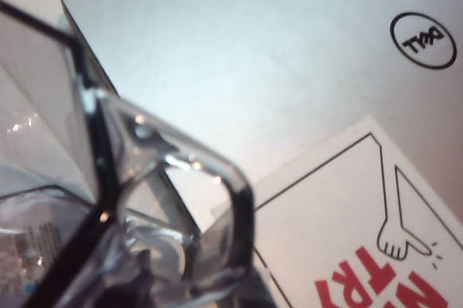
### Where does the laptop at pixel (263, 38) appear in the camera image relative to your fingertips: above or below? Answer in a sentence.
In the camera image, the laptop at pixel (263, 38) is above the fingertips.

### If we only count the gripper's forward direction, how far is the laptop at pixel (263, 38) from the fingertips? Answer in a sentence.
Along the tool axis, the laptop at pixel (263, 38) sits beyond the tool tip by 11.8 centimetres.

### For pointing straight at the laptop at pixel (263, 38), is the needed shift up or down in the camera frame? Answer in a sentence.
To be aimed dead at the laptop at pixel (263, 38), I should move in my camera view up.

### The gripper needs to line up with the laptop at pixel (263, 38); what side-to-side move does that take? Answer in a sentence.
The left/right gap between the gripper fingers and the laptop at pixel (263, 38) measures 2.5 centimetres to the right.

